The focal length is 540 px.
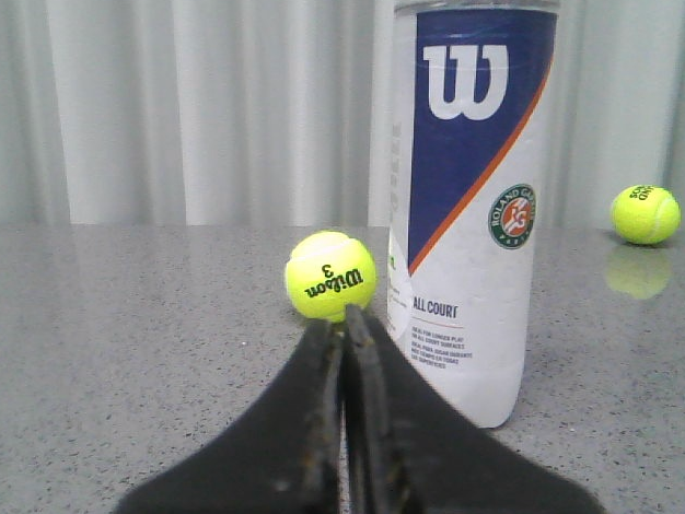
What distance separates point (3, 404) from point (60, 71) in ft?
1.466

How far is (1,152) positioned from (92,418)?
522 millimetres

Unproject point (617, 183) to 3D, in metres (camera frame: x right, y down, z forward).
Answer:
(0.343, -0.092, 0.671)

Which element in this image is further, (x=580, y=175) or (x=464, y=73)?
(x=580, y=175)

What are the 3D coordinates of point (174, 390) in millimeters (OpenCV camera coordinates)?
(-98, 78, 320)

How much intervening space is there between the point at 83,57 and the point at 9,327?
362 millimetres

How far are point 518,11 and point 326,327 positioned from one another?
0.553ft

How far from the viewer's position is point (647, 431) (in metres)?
0.287

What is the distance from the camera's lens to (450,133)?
234 millimetres

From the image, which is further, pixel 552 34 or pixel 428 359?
pixel 428 359

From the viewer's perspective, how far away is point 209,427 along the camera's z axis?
0.288 meters

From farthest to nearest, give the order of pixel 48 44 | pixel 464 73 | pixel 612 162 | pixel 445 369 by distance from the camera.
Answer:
pixel 612 162 → pixel 48 44 → pixel 445 369 → pixel 464 73

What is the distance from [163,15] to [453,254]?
1.742ft

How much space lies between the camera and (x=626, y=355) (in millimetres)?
363

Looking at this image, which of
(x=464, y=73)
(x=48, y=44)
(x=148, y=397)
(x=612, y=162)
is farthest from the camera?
(x=612, y=162)

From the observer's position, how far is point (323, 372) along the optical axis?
0.095 metres

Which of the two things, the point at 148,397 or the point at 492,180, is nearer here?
the point at 492,180

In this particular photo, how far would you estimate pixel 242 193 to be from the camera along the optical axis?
69.6 cm

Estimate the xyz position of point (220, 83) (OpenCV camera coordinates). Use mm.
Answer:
(-148, -210, 642)

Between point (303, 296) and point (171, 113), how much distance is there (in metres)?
0.386

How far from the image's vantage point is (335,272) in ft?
1.233

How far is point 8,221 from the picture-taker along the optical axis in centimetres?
69.5

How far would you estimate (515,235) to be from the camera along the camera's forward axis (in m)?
0.248
